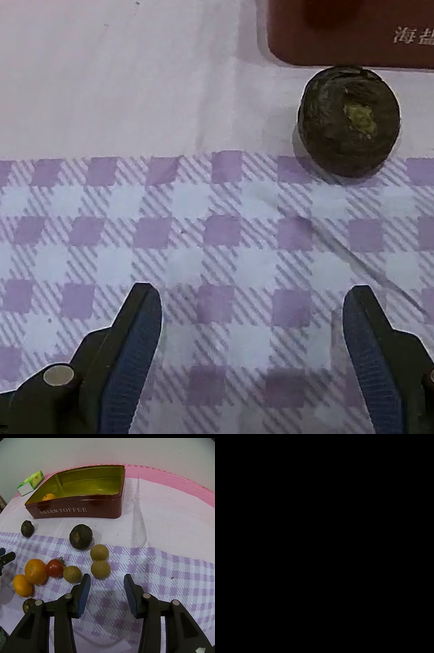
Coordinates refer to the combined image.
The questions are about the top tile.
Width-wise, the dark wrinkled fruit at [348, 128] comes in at four centimetres.
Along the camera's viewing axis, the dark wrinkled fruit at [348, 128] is fourteen centimetres out.
